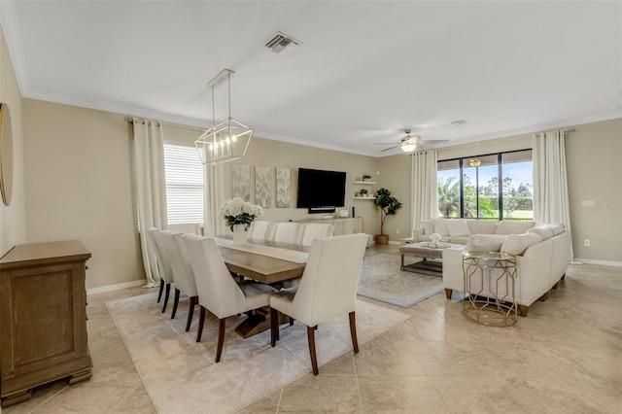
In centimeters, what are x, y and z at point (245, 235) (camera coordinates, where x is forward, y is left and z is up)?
(341, 78, -34)

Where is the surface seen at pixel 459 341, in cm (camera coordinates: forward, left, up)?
(254, -131, -119)

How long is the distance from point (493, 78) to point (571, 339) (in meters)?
2.86

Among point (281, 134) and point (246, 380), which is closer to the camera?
point (246, 380)

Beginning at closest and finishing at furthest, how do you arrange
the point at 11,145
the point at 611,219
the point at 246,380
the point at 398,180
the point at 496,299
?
the point at 246,380
the point at 11,145
the point at 496,299
the point at 611,219
the point at 398,180

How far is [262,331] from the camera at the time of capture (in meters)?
2.78

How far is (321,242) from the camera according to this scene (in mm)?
1937

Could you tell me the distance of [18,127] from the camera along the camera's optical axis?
3.23m

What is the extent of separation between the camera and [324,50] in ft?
8.89

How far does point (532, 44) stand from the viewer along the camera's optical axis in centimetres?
268

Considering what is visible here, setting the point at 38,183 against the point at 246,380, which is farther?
the point at 38,183

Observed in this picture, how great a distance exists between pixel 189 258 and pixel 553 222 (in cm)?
658

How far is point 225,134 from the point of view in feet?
18.2

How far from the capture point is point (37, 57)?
2.76 m

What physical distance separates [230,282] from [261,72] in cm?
226

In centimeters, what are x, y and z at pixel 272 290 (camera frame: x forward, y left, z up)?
(265, 35, -77)

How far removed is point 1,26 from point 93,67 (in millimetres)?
769

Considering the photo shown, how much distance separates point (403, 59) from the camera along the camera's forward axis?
295 cm

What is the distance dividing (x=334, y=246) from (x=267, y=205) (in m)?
4.13

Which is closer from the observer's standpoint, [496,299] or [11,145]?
[11,145]

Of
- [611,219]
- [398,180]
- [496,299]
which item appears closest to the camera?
[496,299]

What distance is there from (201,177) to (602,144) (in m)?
7.27

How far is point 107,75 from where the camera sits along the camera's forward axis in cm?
314
